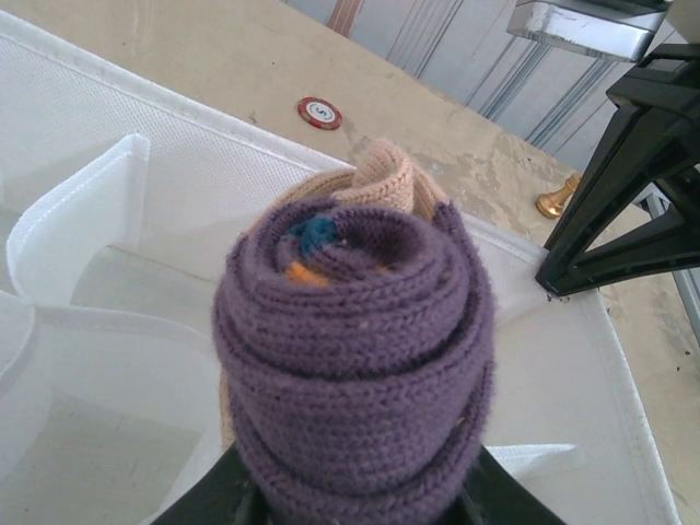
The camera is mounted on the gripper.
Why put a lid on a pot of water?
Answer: It traps heat so the water boils sooner.
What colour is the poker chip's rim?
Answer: Mostly red
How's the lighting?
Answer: The scene is lit by fairly soft, even light.
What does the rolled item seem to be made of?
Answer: Knitted fabric
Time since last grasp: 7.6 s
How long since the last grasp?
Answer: 7.6 s
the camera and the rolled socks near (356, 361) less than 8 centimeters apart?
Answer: Yes
